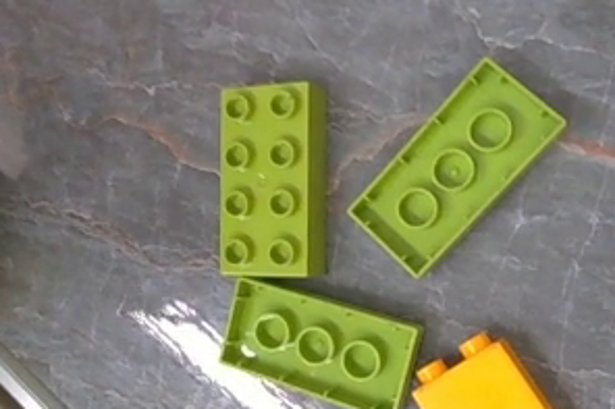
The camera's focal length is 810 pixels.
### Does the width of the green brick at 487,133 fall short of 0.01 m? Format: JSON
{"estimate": false}

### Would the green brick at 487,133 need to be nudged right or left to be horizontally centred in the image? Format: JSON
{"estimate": "left"}

